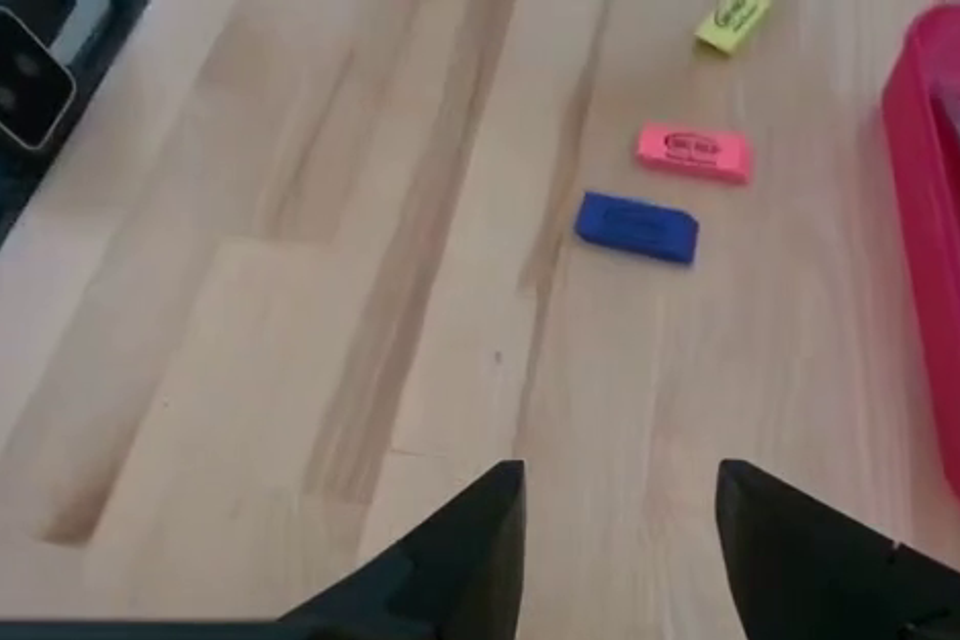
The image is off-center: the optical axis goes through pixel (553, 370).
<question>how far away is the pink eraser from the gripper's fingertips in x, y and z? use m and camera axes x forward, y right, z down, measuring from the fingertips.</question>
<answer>(0.177, 0.053, -0.113)</answer>
